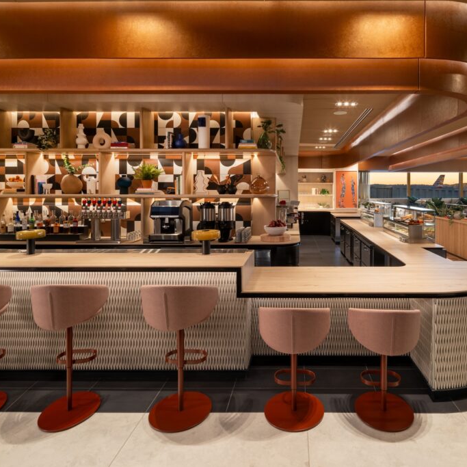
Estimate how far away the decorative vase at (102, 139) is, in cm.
545.7
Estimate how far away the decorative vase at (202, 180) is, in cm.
549.6
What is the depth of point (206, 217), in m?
5.352
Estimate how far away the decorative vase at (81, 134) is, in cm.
548.0
